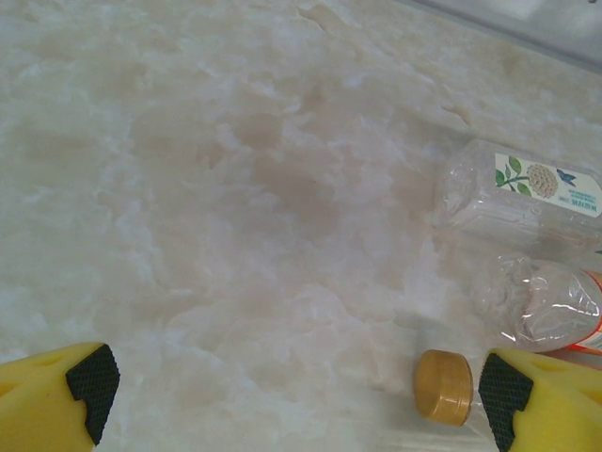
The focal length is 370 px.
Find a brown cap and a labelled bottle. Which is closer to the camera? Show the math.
Brown cap: pixel (444, 376), depth ~ 20.3 cm
Labelled bottle: pixel (523, 201), depth ~ 23.3 cm
Comparison: 20.3 < 23.3
Closer to the camera: brown cap
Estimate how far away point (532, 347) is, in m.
0.230
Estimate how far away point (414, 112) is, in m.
0.319
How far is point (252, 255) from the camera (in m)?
0.252
